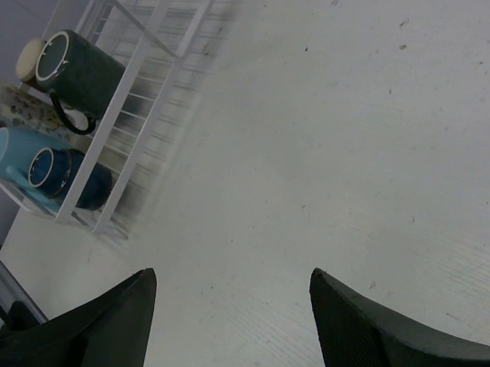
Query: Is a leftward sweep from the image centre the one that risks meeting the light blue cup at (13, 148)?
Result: yes
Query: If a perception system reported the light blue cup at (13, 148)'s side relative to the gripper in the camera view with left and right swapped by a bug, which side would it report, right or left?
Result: right
